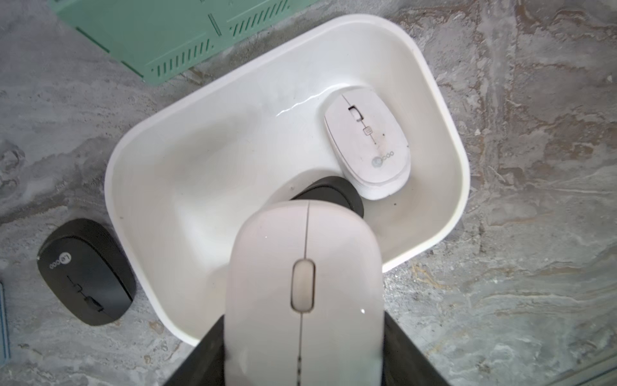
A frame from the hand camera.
Guess how far pixel (191, 302) is from the lens. (Unit: inches) Approximately 7.1 inches.
What's farther from the viewpoint: pixel (275, 257) or pixel (524, 43)? Pixel (524, 43).
How far is pixel (133, 253) from pixel (191, 302) (inches)? Approximately 2.3 inches.
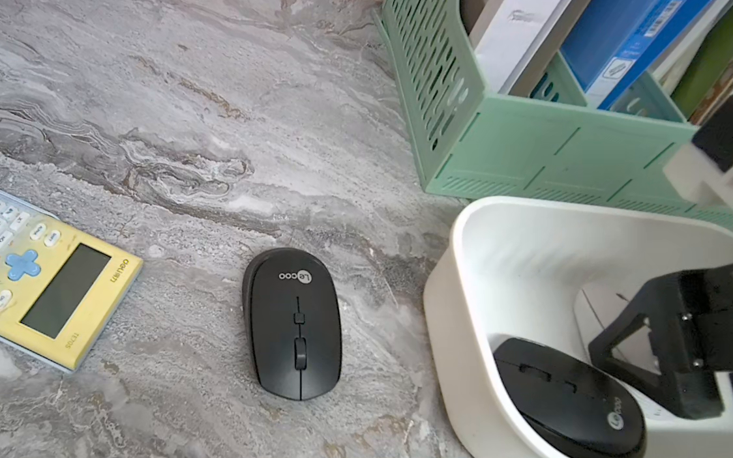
Guess how far pixel (554, 425) is from the lens. (Unit: inches) Approximately 10.5 inches.
What's farther from the viewpoint: pixel (513, 429) or pixel (208, 300)? Pixel (208, 300).
How far is pixel (513, 429) from pixel (222, 266) (inches)? Approximately 7.5 inches.
